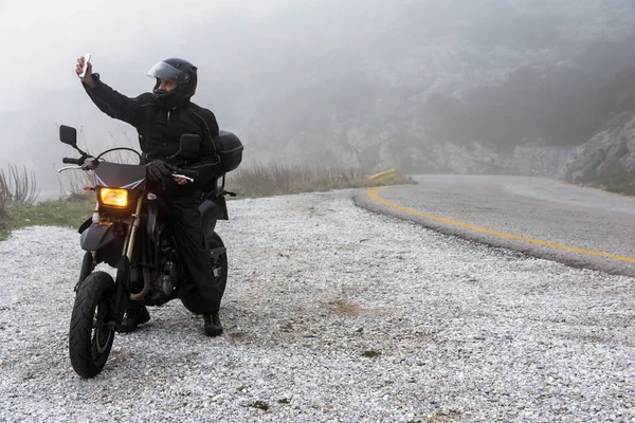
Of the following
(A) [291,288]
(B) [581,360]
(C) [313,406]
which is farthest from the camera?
(A) [291,288]

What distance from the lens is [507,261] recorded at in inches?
243

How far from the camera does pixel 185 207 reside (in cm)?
400

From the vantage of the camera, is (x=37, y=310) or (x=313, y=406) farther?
(x=37, y=310)

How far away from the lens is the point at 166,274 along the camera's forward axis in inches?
152

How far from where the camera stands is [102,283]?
332 centimetres

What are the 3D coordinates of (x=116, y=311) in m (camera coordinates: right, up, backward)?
(-1.12, -0.56, -3.40)

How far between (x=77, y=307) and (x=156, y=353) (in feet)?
2.06

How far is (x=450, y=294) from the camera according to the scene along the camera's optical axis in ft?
16.4

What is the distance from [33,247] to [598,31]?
61001 mm

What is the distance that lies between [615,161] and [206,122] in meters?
22.7

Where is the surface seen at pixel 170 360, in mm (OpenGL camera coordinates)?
(-843, -855, -3490)

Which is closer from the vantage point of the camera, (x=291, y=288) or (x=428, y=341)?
(x=428, y=341)

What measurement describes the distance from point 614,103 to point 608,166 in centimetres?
1399

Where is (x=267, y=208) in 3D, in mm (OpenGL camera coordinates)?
(-931, 49, -11242)

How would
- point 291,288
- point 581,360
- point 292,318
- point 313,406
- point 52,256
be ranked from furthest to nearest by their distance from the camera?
point 52,256
point 291,288
point 292,318
point 581,360
point 313,406

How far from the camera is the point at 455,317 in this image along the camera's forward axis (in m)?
4.29

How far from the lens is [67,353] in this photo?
3.57m

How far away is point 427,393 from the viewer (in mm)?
2969

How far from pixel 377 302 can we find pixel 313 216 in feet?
17.3

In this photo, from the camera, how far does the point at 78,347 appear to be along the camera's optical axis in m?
3.08

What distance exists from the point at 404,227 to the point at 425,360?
16.6 ft

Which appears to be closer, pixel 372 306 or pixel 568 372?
pixel 568 372
